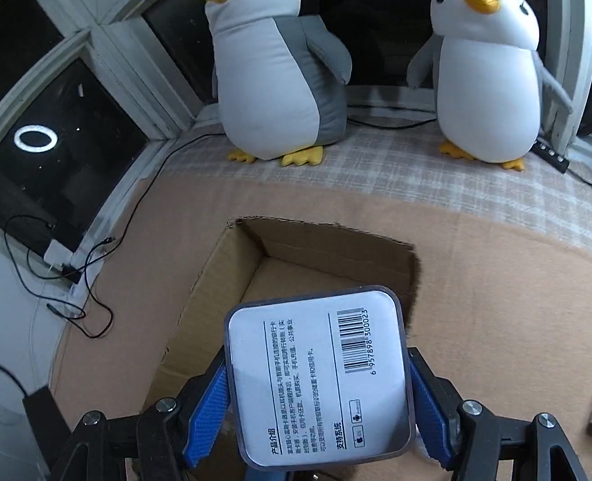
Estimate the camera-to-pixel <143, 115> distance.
51.7 centimeters
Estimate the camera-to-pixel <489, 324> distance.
17.6 centimeters
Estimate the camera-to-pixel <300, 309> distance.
10.0 centimeters
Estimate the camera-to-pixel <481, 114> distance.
20.6 centimeters
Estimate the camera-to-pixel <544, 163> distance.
23.0 centimeters
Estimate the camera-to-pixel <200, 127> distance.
55.6 centimeters
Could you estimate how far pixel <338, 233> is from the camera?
20.1 centimeters
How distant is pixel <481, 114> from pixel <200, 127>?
53.6 centimeters
